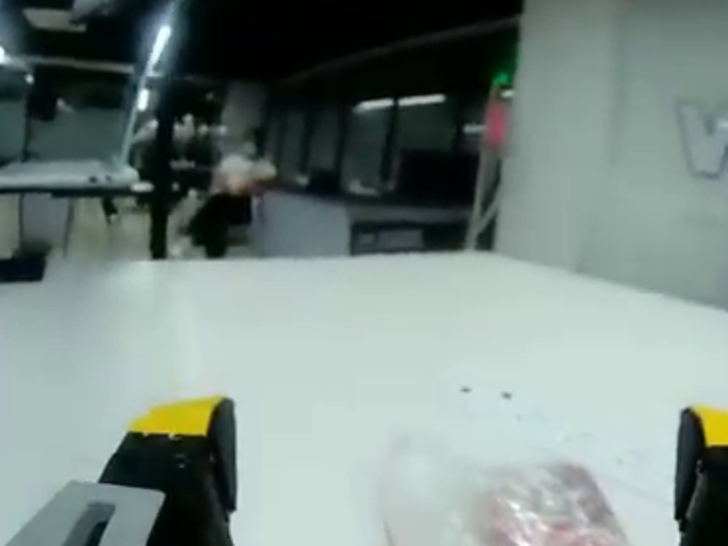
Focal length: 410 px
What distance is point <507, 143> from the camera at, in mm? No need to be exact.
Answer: 2545
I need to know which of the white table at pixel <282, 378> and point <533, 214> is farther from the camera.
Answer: point <533, 214>
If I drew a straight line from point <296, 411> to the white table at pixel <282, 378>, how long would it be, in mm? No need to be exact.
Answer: 49
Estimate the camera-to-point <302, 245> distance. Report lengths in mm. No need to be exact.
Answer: 2474
